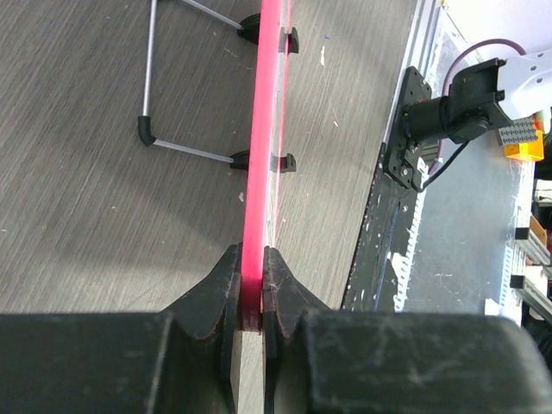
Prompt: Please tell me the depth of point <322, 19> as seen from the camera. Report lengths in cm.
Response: ~49.1cm.

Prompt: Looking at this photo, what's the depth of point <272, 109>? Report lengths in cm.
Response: ~11.4cm.

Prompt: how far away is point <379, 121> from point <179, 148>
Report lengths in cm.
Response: ~33.0cm.

